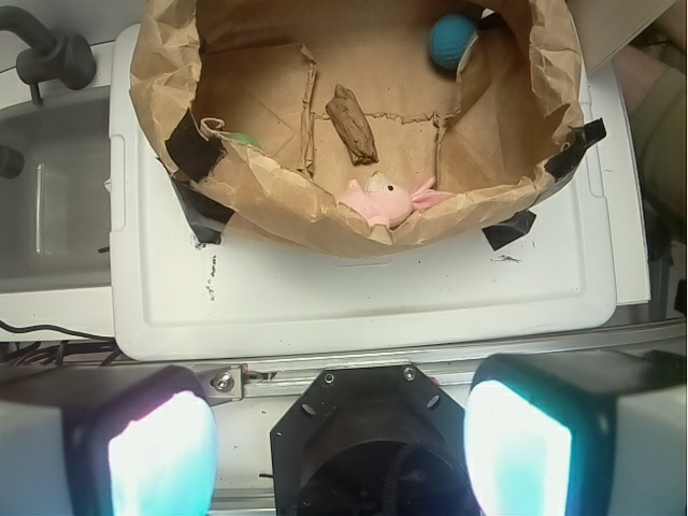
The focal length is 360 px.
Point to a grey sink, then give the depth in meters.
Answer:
(53, 194), 0.371 meters

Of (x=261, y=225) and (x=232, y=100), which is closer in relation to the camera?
(x=261, y=225)

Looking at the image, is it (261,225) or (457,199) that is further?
(261,225)

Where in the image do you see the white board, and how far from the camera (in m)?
[354,302], 0.278 m

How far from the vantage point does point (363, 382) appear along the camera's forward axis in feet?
0.849

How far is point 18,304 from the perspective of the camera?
0.307 meters

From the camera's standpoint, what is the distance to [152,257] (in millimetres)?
283

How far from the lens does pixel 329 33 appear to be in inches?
11.33

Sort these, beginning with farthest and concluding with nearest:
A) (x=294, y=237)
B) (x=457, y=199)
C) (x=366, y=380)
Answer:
1. (x=366, y=380)
2. (x=294, y=237)
3. (x=457, y=199)

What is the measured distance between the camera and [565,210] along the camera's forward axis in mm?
280

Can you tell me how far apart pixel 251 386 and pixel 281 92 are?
0.236 m

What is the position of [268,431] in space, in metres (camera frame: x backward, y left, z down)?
(-0.292, 0.049, 0.141)

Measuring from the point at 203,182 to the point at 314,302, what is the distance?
13.5 centimetres

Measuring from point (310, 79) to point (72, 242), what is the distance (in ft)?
0.990

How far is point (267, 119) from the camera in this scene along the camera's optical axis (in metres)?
0.287

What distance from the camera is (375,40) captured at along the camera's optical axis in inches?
11.36

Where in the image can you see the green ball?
[245,139]

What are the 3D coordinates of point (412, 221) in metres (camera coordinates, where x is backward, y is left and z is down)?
(-0.150, -0.036, -0.017)

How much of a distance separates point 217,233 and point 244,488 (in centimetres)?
21.5

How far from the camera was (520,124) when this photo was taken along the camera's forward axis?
0.272 meters
